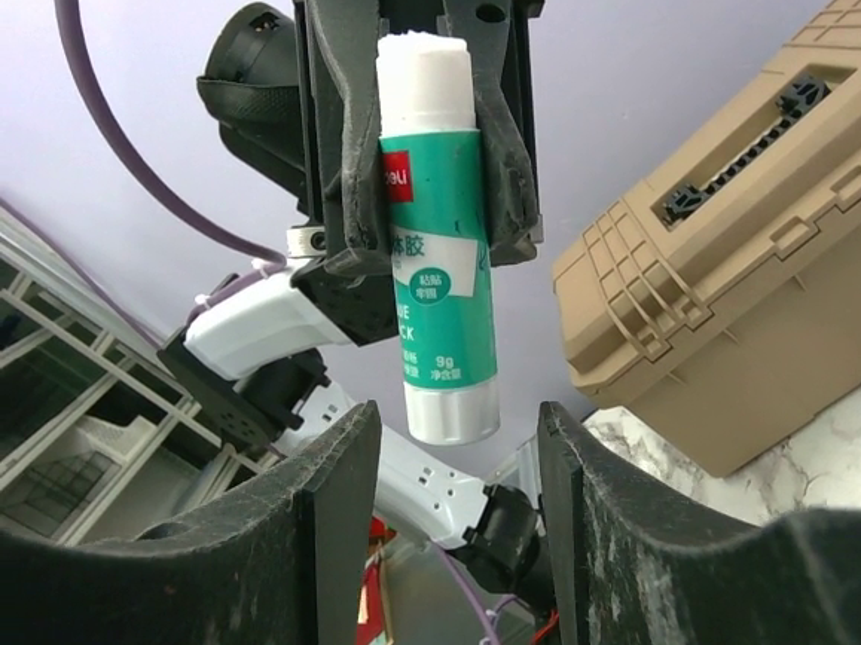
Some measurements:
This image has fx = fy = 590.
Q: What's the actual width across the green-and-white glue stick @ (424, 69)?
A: 0.017 m
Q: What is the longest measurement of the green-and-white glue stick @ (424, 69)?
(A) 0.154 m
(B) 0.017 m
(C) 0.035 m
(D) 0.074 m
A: D
